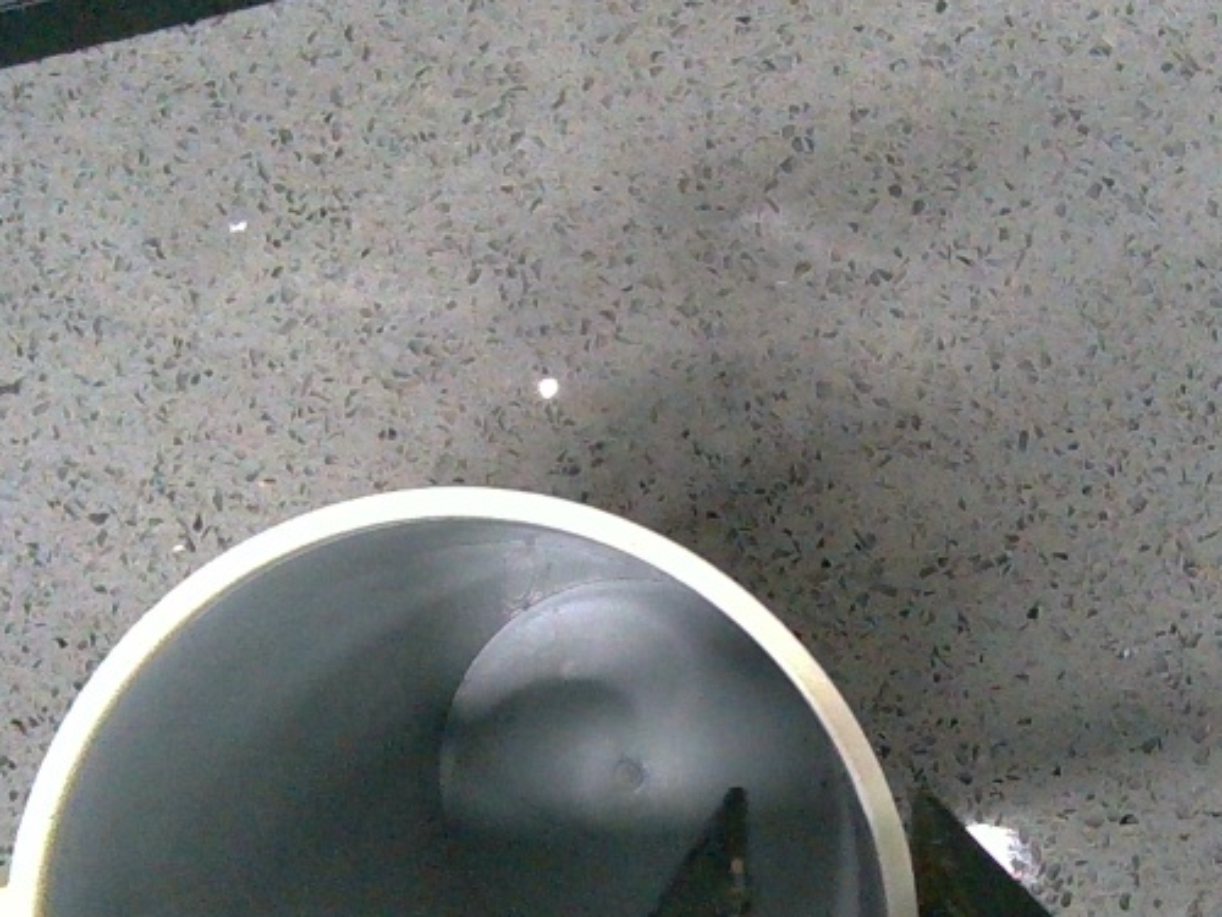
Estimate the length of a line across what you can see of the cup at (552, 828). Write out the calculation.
Real span ≈ 7.7 cm
Edge pixels: (20, 828), (900, 828)
Span in the image = 900 - 20 = 880 px
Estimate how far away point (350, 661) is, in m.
0.126
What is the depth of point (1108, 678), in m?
0.175
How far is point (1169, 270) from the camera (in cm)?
17.7
